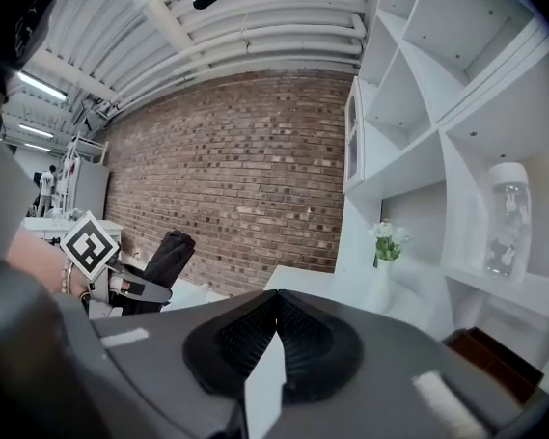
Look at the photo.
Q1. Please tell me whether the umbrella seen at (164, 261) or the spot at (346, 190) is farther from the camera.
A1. The spot at (346, 190).

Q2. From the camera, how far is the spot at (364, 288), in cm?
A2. 60.7 centimetres.

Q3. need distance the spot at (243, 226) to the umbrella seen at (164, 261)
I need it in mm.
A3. 829 millimetres.

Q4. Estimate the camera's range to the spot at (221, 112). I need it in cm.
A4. 110.0 centimetres.

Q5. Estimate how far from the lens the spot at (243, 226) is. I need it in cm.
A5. 104.7 centimetres.

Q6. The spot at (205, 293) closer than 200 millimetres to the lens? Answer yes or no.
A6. No.

